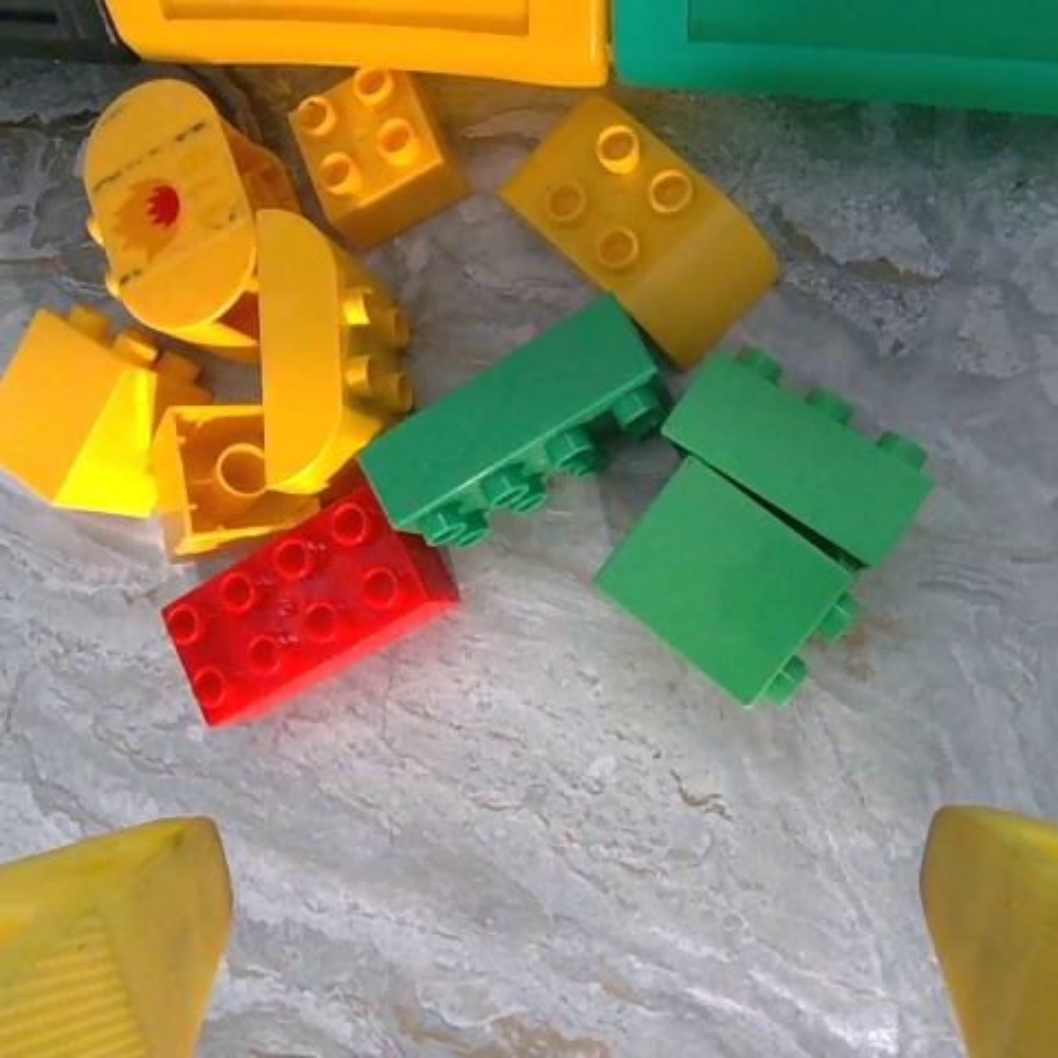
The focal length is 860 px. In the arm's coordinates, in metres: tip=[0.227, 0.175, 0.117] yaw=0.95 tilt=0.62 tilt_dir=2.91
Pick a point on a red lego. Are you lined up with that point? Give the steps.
Red lego: at (305, 602)
Spot straight below the gripper: (695, 743)
Gap right in the picture ≈ -0.085 m
Gap up in the picture ≈ 0.034 m
Picture right, in the arm's axes = (cos(yaw), sin(yaw)) = (cos(0.95), sin(0.95)) = (0.582, 0.813)
Picture up, in the arm's axes = (-sin(yaw), cos(yaw)) = (-0.813, 0.582)
Move = gap right × picture right + gap up × picture up = -0.085 × (0.582, 0.813) + 0.034 × (-0.813, 0.582) = (-0.077, -0.049) m
New position = tip + move = (0.227, 0.175) + (-0.077, -0.049) = (0.150, 0.126) m
Length of the move = √((-0.077)² + (-0.049)²) = 0.091 m
Lined up (within 0.02 m)? 0.091 ≥ 0.02, so no
